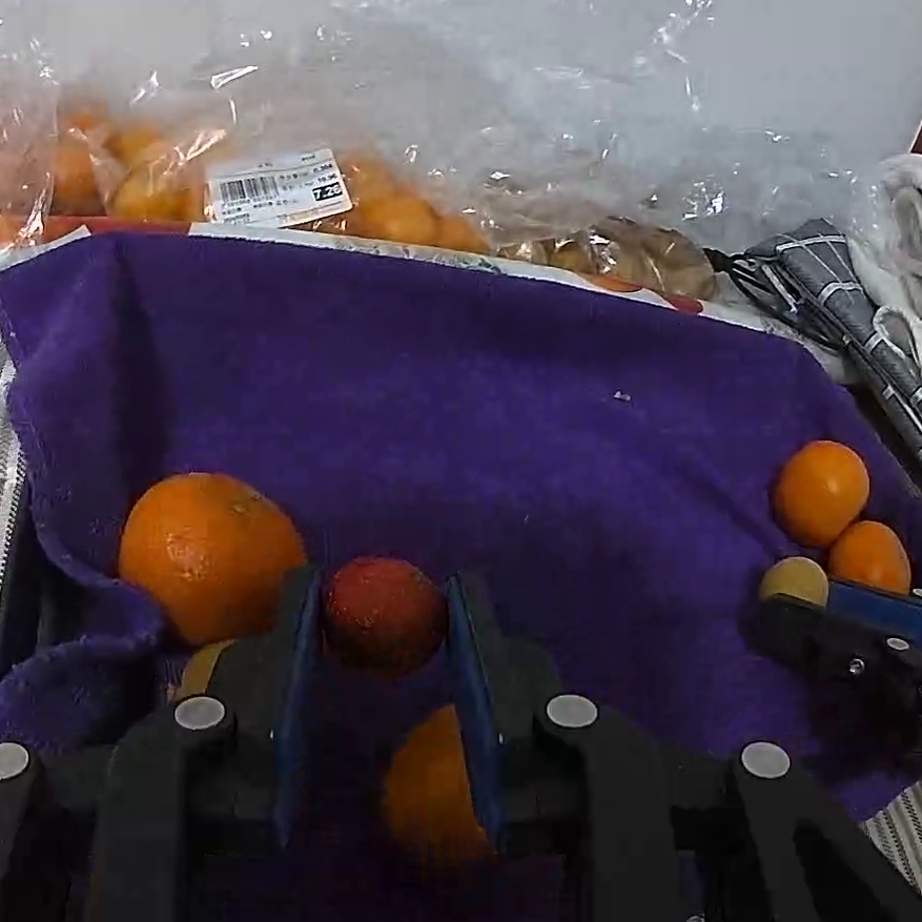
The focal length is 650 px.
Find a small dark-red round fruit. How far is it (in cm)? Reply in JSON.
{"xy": [383, 616], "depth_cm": 10.9}
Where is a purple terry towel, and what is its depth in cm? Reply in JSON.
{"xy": [446, 390], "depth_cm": 22.4}
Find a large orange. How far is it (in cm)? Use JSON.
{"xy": [211, 555], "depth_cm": 12.2}
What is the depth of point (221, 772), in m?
0.071
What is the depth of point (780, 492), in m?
0.219
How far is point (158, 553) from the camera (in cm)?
11.9
